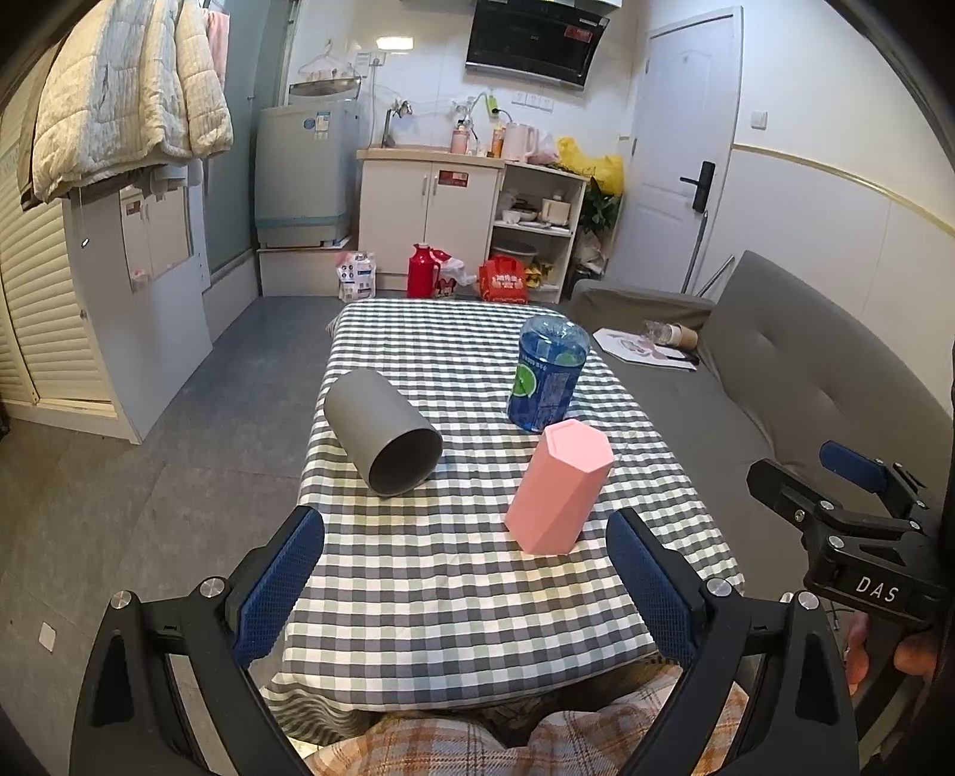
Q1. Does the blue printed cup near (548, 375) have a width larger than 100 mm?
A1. No.

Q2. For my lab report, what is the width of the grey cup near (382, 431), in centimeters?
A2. 6.7 cm.

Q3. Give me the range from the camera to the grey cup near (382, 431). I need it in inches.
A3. 10.6 in.

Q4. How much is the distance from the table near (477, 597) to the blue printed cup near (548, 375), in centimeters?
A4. 20.9 cm.

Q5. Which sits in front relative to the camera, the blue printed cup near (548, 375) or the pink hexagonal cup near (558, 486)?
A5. The pink hexagonal cup.

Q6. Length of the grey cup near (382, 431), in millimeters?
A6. 118 mm.

